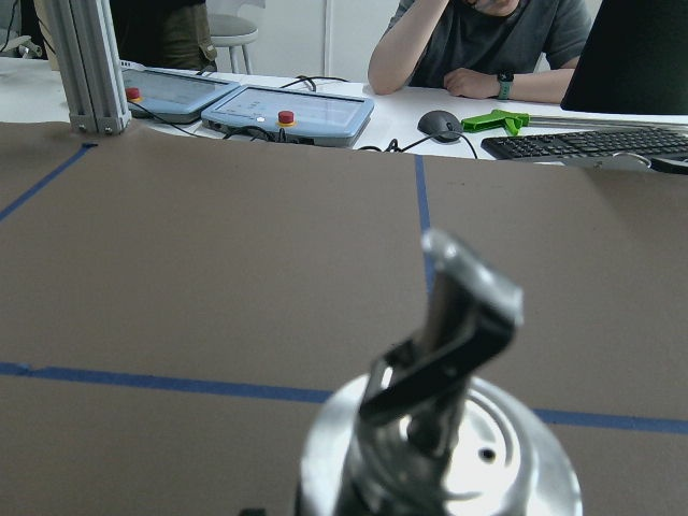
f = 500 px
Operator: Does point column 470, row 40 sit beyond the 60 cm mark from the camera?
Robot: Yes.
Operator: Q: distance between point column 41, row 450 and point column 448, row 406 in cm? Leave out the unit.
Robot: 24.8
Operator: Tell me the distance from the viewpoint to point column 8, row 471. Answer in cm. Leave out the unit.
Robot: 25.6
